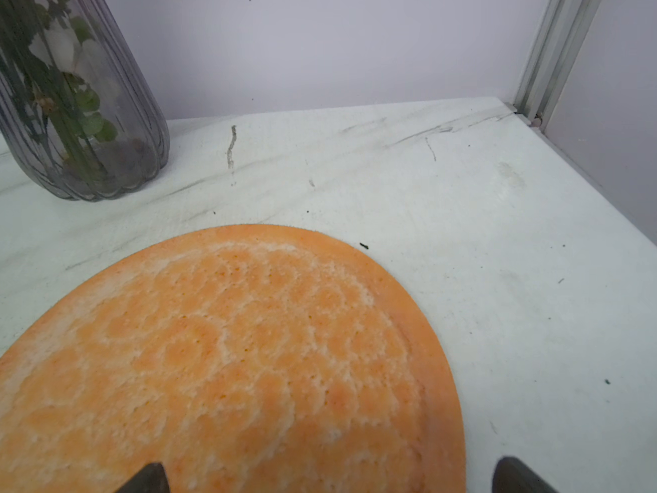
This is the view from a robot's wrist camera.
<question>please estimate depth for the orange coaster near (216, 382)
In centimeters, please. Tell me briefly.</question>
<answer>16 centimetres, roughly.</answer>
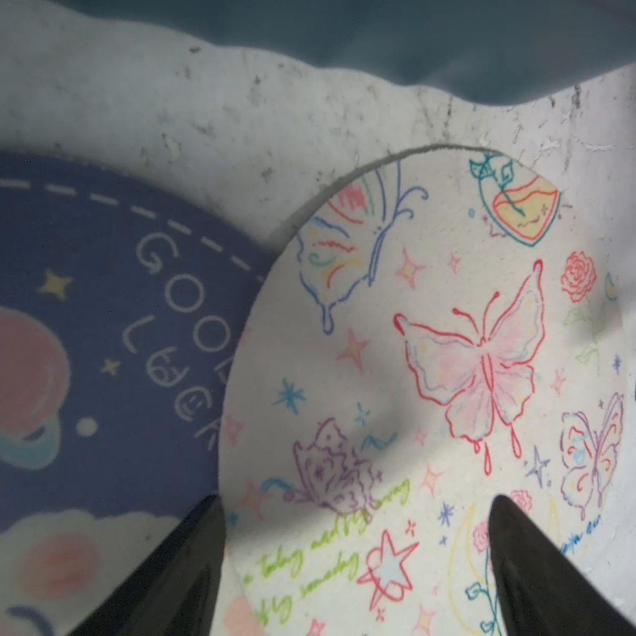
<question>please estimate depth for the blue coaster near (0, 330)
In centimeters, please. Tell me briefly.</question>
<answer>8 centimetres, roughly.</answer>
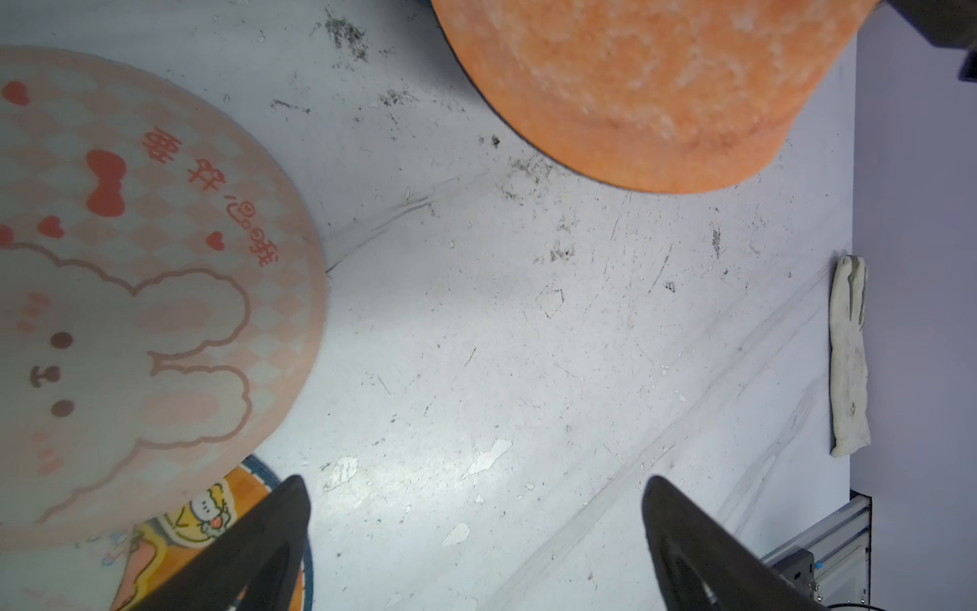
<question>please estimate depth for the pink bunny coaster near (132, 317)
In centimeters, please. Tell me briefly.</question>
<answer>14 centimetres, roughly.</answer>
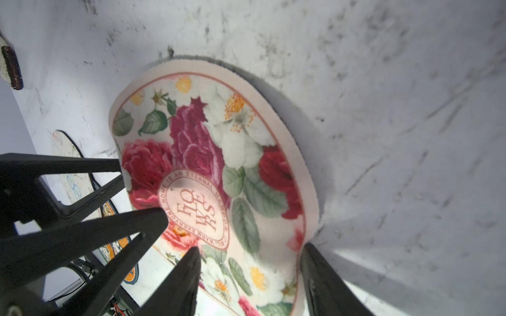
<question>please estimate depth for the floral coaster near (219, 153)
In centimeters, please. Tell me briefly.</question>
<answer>10 centimetres, roughly.</answer>
